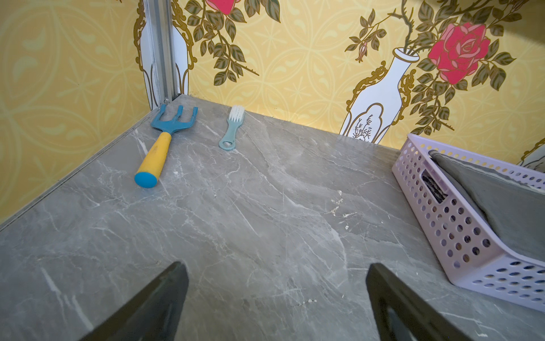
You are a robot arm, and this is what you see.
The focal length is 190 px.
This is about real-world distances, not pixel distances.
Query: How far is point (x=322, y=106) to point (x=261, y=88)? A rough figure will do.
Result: around 167 millimetres
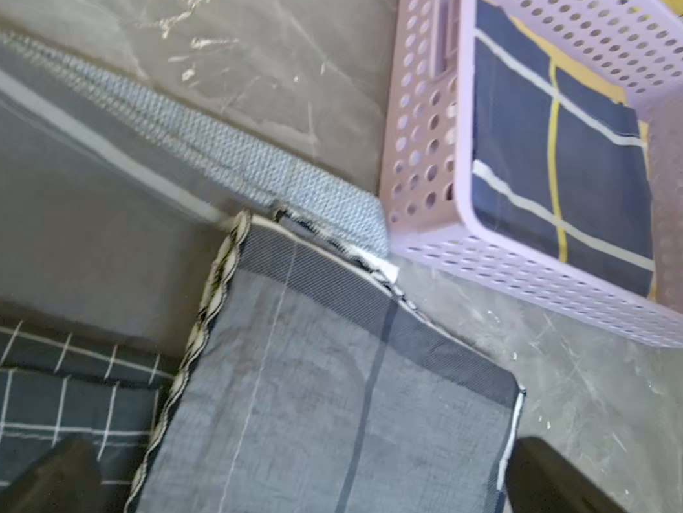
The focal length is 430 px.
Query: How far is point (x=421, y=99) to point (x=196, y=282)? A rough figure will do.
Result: around 163 millimetres
